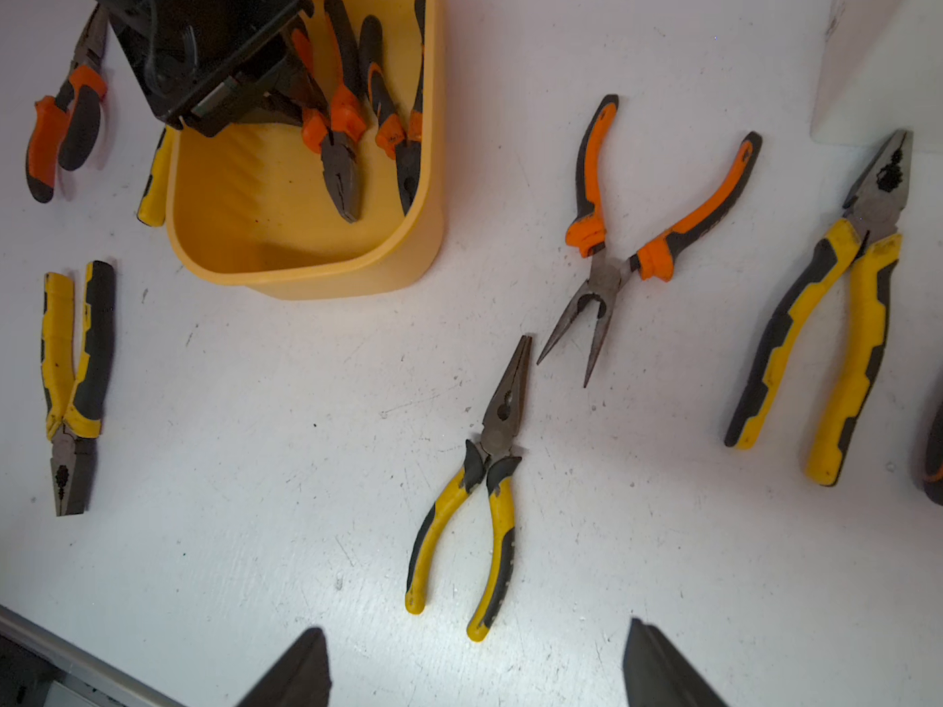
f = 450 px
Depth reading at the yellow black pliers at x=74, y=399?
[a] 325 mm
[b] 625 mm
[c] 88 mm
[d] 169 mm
a
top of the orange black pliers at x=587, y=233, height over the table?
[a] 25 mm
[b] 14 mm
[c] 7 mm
a
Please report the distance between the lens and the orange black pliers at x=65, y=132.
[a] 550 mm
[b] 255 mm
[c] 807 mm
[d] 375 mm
d
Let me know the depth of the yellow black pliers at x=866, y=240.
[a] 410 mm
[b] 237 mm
b
